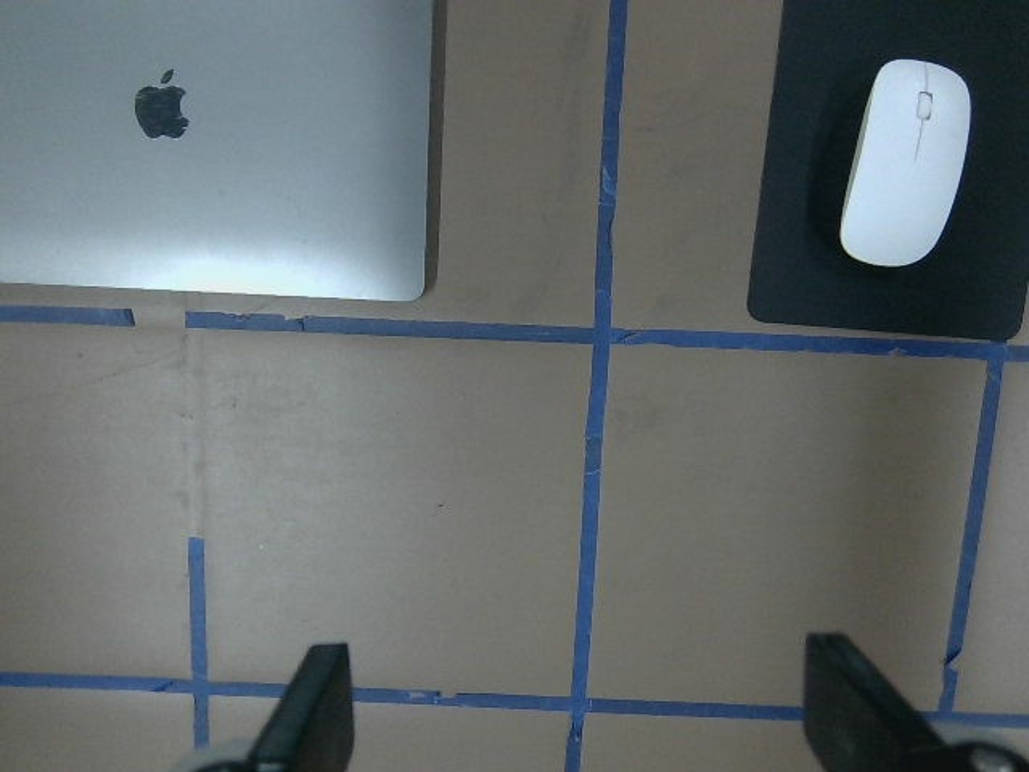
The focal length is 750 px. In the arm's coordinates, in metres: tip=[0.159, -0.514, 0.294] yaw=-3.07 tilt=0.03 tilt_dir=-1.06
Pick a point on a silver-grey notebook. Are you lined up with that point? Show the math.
Silver-grey notebook: at (201, 145)
Where the gripper would land: (545, 438)
Gap right in the image ≈ -0.192 m
Gap up in the image ≈ 0.178 m
Image right, in the arm's axes = (cos(yaw), sin(yaw)) = (cos(-3.07), sin(-3.07)) = (-0.997, -0.072)
Image up, in the arm's axes = (-sin(yaw), cos(yaw)) = (0.072, -0.997)
Move = gap right × image right + gap up × image up = -0.192 × (-0.997, -0.072) + 0.178 × (0.072, -0.997) = (0.204, -0.164) m
Goal = tip + move = (0.159, -0.514) + (0.204, -0.164) = (0.363, -0.678) m
Length of the move = √(0.204² + (-0.164)²) = 0.262 m
Lined up (within 0.02 m)? 0.262 ≥ 0.02, so no
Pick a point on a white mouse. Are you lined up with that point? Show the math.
White mouse: at (912, 140)
Where the gripper would land: (545, 438)
Gap right in the image ≈ 0.203 m
Gap up in the image ≈ 0.164 m
Image right, in the arm's axes = (cos(yaw), sin(yaw)) = (cos(-3.07), sin(-3.07)) = (-0.997, -0.072)
Image up, in the arm's axes = (-sin(yaw), cos(yaw)) = (0.072, -0.997)
Move = gap right × image right + gap up × image up = 0.203 × (-0.997, -0.072) + 0.164 × (0.072, -0.997) = (-0.191, -0.178) m
Goal = tip + move = (0.159, -0.514) + (-0.191, -0.178) = (-0.032, -0.692) m
Length of the move = √((-0.191)² + (-0.178)²) = 0.261 m
Lined up (within 0.02 m)? 0.261 ≥ 0.02, so no
